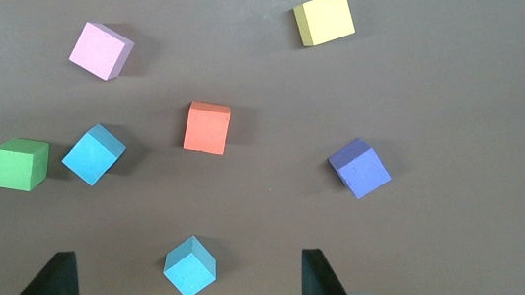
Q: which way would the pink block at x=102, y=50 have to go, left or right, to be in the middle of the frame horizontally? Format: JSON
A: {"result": "right"}
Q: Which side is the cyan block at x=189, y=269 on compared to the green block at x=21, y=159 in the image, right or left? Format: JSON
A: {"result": "right"}
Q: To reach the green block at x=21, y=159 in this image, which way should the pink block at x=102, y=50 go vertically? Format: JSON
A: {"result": "down"}
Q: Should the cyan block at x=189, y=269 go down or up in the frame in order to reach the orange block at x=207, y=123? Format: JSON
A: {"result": "up"}
